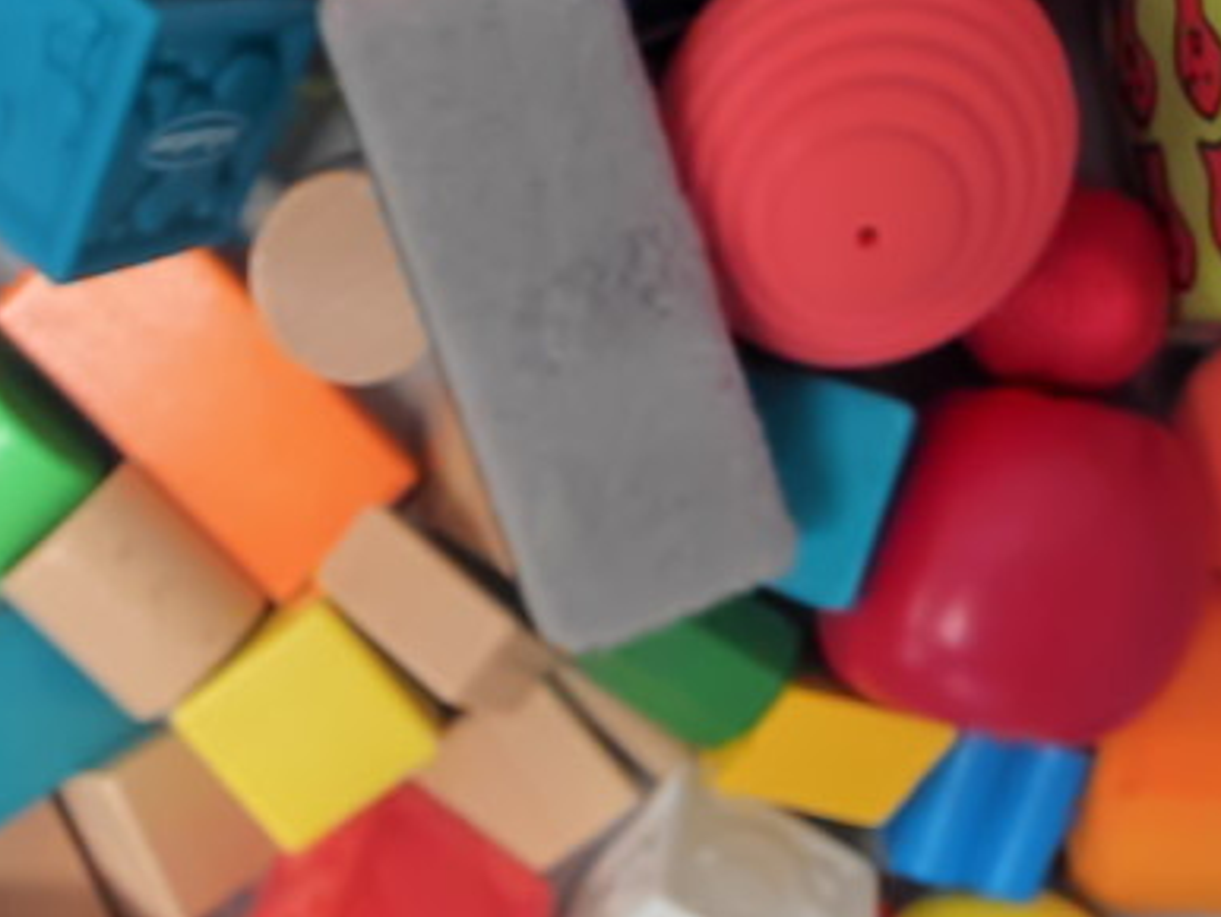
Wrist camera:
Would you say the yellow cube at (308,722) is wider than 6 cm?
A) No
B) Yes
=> A) No
